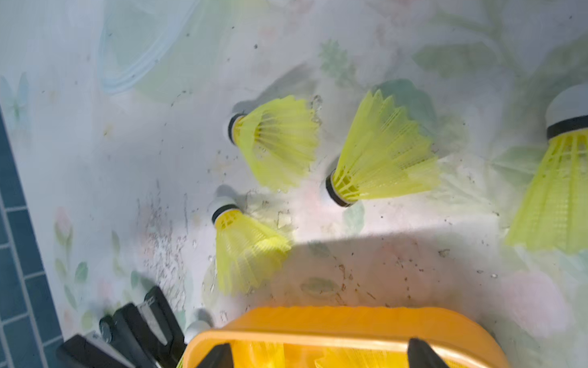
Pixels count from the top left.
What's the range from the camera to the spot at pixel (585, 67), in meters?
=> Around 0.137 m
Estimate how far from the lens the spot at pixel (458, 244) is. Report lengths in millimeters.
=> Around 173 mm
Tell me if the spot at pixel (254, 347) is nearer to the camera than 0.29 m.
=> Yes
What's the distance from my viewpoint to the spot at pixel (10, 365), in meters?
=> Around 0.498 m
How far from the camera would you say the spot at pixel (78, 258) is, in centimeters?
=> Around 43.1 cm
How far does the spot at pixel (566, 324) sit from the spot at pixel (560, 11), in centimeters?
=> Around 16.6 cm
